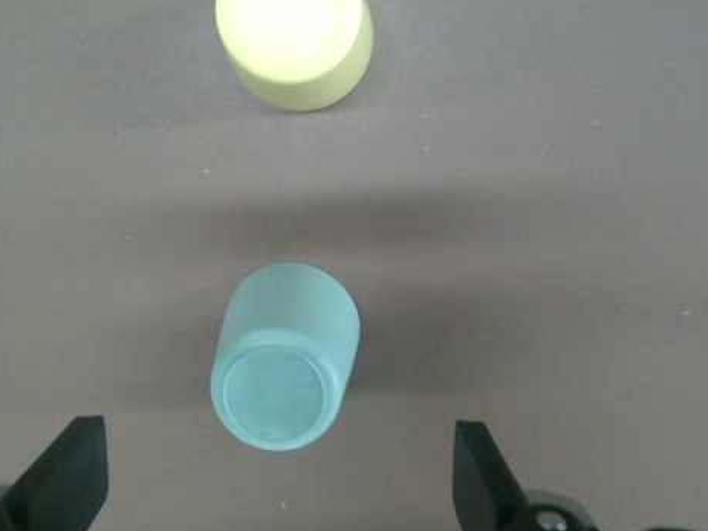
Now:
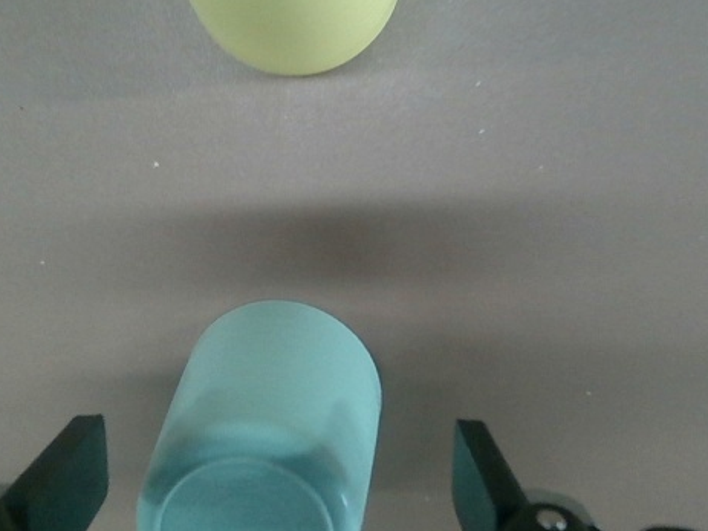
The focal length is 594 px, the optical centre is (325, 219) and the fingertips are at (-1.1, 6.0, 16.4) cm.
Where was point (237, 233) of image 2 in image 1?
[261, 217]
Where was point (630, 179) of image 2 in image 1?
[528, 179]
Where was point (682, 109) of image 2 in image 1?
[561, 132]
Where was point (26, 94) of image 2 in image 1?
[116, 124]
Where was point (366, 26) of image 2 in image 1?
[348, 83]
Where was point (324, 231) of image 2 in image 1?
[322, 215]
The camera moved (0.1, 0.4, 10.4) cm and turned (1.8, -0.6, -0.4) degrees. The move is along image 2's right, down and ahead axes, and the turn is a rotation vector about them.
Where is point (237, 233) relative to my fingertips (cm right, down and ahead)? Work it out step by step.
In image 1: (261, 217)
Lens distortion: small
With the camera's turn undone = (261, 217) rotated by (-1.8, 0.6, 0.4) degrees = (267, 235)
Disparity in x = 267 - 237 = 30 px
Pixels from centre = 267 - 325 = -58 px
Depth = (focal length · move right - pixels from centre · move ahead) / disparity = (594 · 0.1 - (-58) · 10.4) / 30 = (59.4 - (-603.2)) / 30 = 662.6 / 30 = 22.1 cm
Right of the camera = (x - centre x) · depth / focal length = (237 - 325) · 22.1 / 594 = -3.3 cm
Down from the camera = (y - centre y) · depth / focal length = (233 - 219) · 22.1 / 594 = 0.5 cm
From the fingertips = (right, down, depth) - fingertips = (-3.3, 0.5, 22.1) - (-1.1, 6.0, 16.4) = (-2.2, -5.5, 5.7) cm
Between the fingers? no
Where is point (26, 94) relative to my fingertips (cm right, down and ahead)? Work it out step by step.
In image 1: (116, 124)
Lens distortion: small
With the camera's turn undone = (116, 124) rotated by (-1.8, 0.6, 0.4) degrees = (124, 142)
Disparity in x = 124 - 26 = 98 px
Pixels from centre = 124 - 325 = -201 px
Depth = (focal length · move right - pixels from centre · move ahead) / disparity = (594 · 0.1 - (-201) · 10.4) / 98 = (59.4 - (-2090.4)) / 98 = 2149.8 / 98 = 21.9 cm
Right of the camera = (x - centre x) · depth / focal length = (26 - 325) · 21.9 / 594 = -11.0 cm
Down from the camera = (y - centre y) · depth / focal length = (94 - 219) · 21.9 / 594 = -4.6 cm
From the fingertips = (right, down, depth) - fingertips = (-11.0, -4.6, 21.9) - (-1.1, 6.0, 16.4) = (-9.9, -10.6, 5.5) cm
Between the fingers? no
